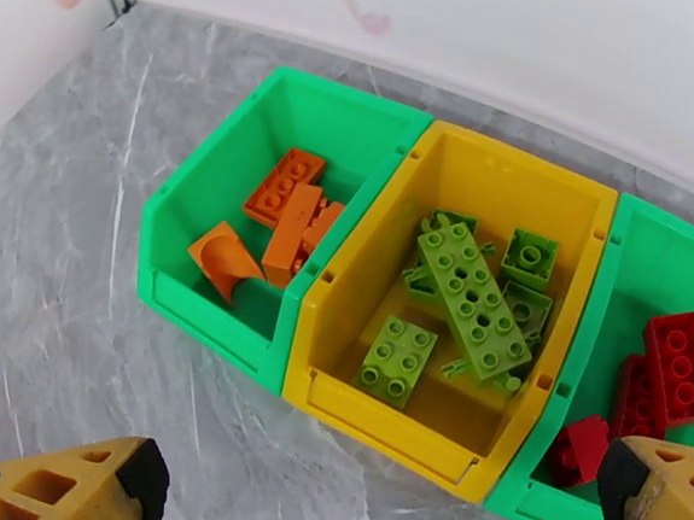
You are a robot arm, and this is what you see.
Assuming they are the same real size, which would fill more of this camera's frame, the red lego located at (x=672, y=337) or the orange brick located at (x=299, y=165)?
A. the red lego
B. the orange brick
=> A. the red lego
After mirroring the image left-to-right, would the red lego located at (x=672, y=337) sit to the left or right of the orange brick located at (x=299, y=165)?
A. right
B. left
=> B. left
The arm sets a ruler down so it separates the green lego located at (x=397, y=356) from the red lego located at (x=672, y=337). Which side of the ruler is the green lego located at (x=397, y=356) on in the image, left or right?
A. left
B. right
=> A. left
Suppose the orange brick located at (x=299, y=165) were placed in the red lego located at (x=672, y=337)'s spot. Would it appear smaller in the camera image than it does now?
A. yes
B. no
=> B. no
